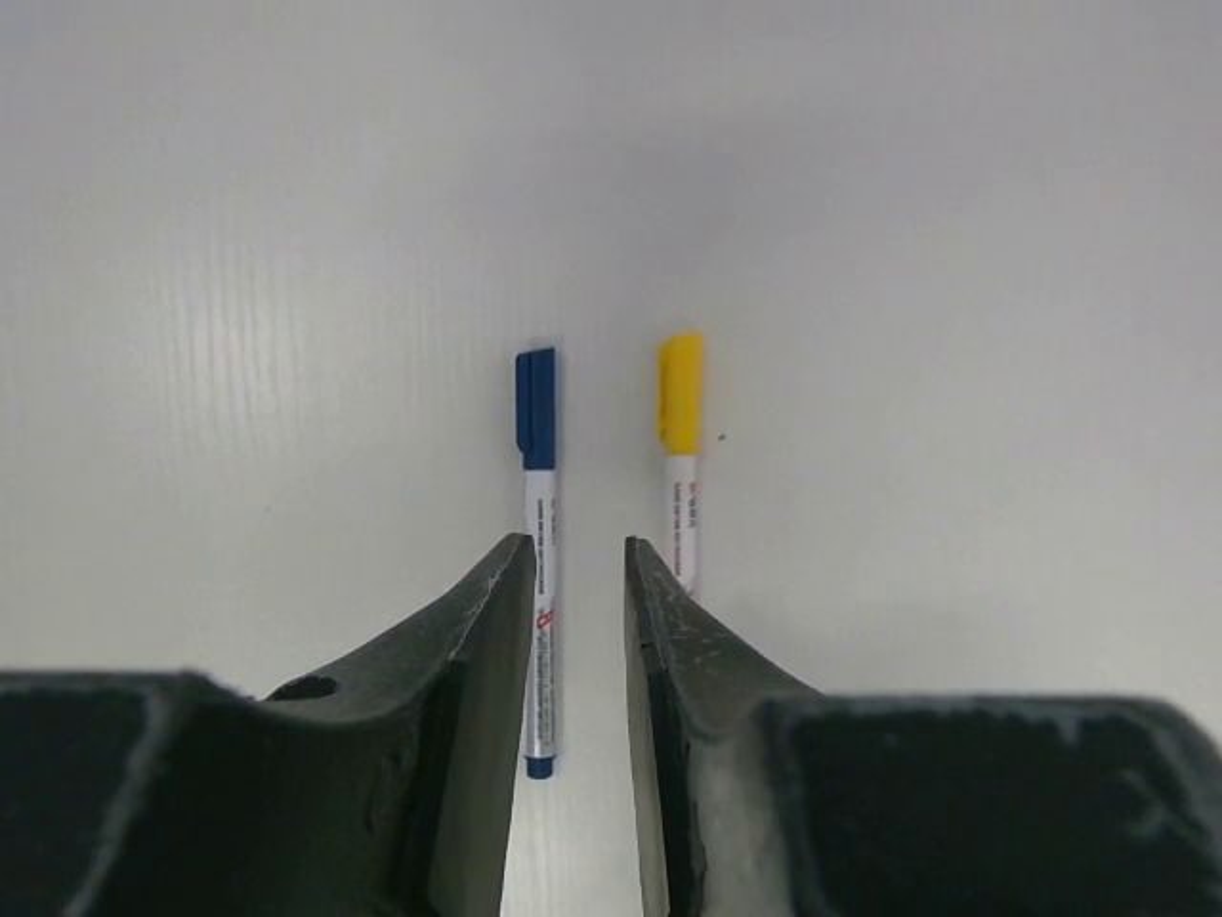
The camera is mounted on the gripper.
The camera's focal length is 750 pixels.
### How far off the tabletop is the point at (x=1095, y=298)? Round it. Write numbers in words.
zero centimetres

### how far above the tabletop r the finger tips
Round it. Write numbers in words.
ten centimetres

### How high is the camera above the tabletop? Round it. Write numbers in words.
twenty-five centimetres

